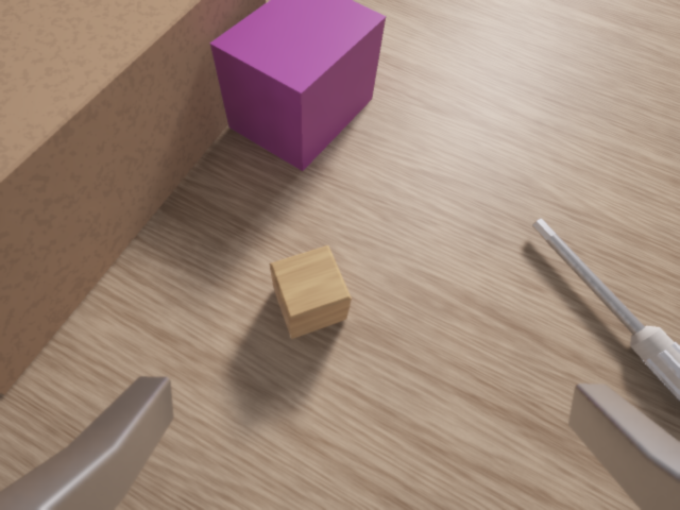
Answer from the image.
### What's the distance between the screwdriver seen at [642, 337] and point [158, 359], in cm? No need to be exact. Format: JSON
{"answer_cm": 20}

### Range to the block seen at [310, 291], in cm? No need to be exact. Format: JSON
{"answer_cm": 16}

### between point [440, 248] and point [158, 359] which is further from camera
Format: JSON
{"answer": "point [440, 248]"}

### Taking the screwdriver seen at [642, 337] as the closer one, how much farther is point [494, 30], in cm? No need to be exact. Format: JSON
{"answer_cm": 11}

